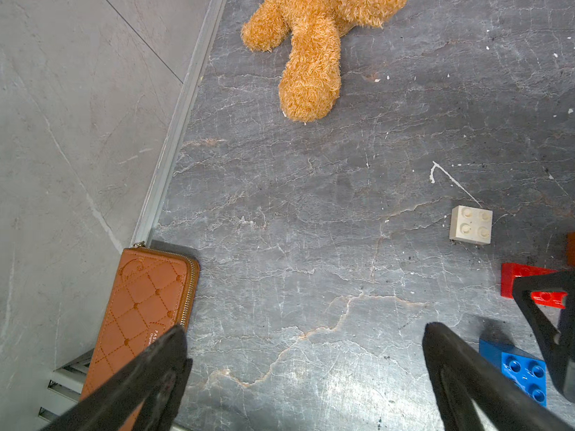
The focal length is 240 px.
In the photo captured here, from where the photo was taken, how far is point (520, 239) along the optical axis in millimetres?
231

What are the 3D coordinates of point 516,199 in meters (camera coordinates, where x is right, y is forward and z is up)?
(0.247, 0.238, 0.016)

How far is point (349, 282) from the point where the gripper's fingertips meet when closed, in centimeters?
18.5

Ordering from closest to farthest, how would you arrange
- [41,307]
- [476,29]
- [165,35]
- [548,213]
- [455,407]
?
1. [455,407]
2. [548,213]
3. [476,29]
4. [41,307]
5. [165,35]

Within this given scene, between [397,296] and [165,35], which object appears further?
[165,35]

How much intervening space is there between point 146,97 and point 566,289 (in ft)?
1.668

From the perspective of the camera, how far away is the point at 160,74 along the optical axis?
40.7 cm

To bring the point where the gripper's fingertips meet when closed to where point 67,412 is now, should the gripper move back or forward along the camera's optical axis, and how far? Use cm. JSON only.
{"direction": "back", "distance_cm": 3.2}

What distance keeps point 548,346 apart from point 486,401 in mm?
134

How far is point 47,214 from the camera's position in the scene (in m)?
0.309

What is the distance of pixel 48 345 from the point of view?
340mm

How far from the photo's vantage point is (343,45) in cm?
32.8

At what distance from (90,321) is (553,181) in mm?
614

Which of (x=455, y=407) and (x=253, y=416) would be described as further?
(x=253, y=416)

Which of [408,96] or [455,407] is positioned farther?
[408,96]

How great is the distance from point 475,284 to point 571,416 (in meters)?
0.120

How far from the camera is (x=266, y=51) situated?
360mm

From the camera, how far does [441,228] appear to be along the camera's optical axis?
9.95 inches

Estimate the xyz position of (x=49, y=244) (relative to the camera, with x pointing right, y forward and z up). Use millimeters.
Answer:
(-283, 316, -32)

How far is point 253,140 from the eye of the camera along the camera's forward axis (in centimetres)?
33.7

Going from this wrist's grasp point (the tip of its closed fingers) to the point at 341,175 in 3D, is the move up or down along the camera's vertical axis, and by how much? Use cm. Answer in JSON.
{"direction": "up", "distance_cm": 9.4}

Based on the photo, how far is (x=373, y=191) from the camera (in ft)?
0.918

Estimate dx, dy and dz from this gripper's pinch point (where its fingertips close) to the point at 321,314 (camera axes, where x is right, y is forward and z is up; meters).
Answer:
(0.030, 0.175, -0.056)

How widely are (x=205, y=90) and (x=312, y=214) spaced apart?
0.250 m

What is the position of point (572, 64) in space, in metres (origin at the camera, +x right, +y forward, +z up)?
(0.331, 0.245, 0.164)

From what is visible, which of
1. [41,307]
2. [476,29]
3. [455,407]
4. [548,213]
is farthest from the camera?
[41,307]

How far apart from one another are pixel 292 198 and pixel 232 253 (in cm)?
10.1
